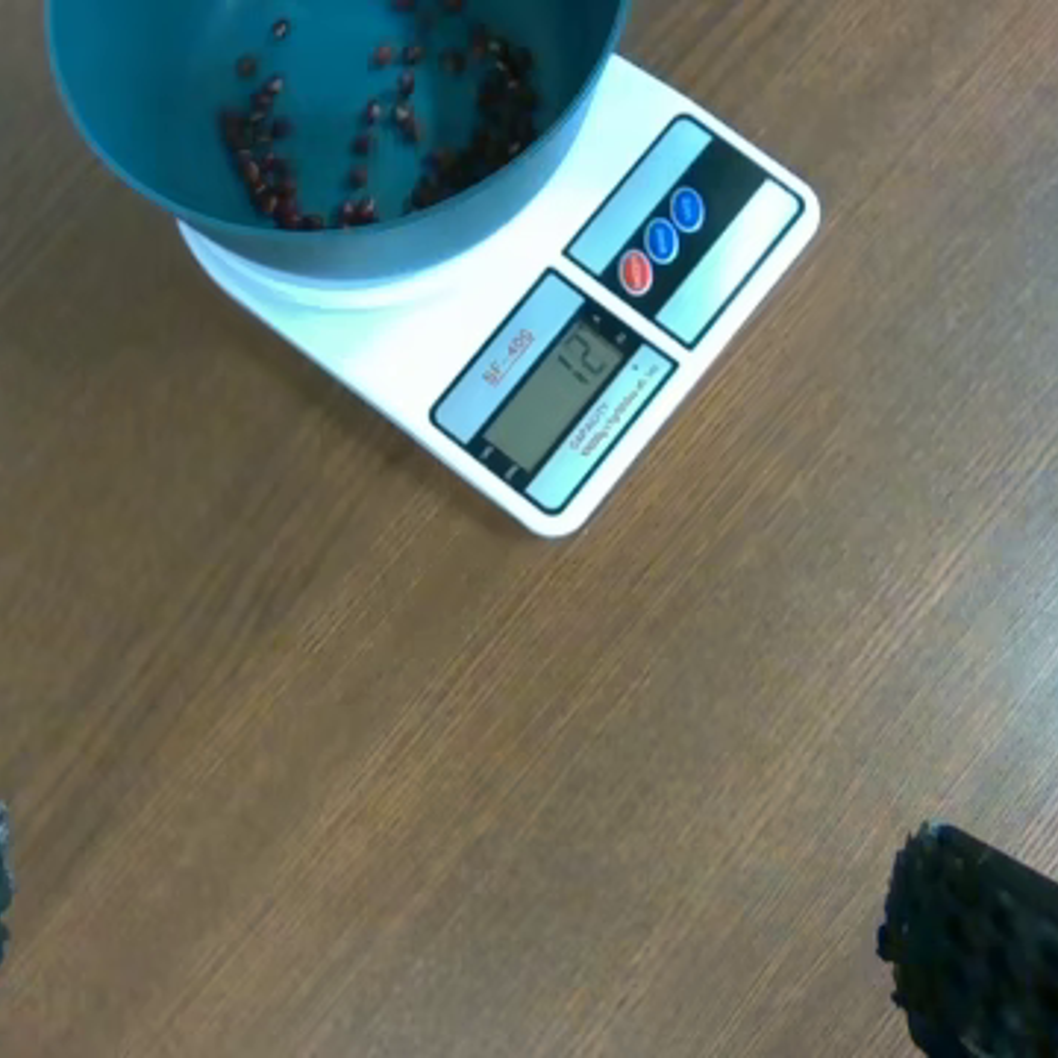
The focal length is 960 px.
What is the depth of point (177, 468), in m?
0.350
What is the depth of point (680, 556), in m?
0.322
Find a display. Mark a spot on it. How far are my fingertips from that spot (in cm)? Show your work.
Where the fingertips would meet: at (453, 868), depth ≈ 9.5 cm
Display: at (568, 377), depth ≈ 32.1 cm
Forward = object depth - fingertip depth = 32.1 - 9.5 = 22.6 cm
Right of the fingertips ≈ 3.6 cm
Down from the fingertips ≈ -8.5 cm
Distance = sqrt(forward^2 + right^2 + down^2) = sqrt(22.6^2 + 3.6^2 + (-8.5)^2) = 24.4 cm
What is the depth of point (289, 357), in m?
0.354
